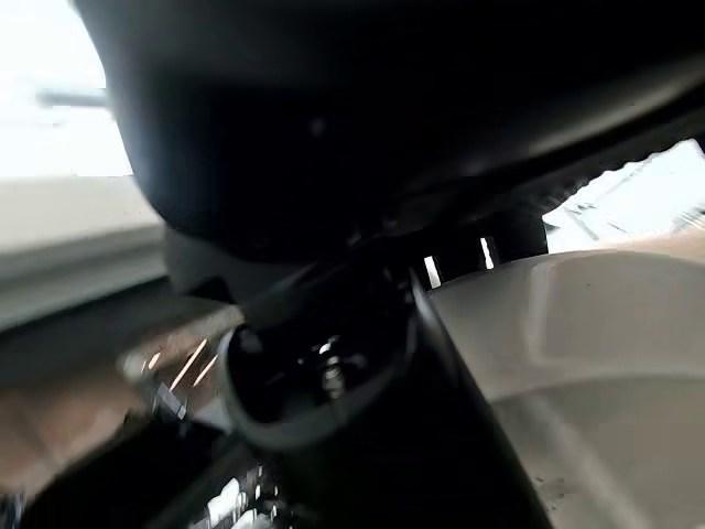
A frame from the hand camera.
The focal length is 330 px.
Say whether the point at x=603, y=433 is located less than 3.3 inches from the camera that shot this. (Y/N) N
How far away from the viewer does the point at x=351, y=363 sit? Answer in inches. 2.8 inches
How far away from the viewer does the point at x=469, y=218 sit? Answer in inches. 3.4 inches
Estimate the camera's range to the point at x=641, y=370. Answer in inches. 4.8 inches
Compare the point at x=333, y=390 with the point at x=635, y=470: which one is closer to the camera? The point at x=333, y=390
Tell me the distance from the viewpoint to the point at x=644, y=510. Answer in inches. 4.5 inches
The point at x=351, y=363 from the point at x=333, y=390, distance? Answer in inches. 0.3 inches
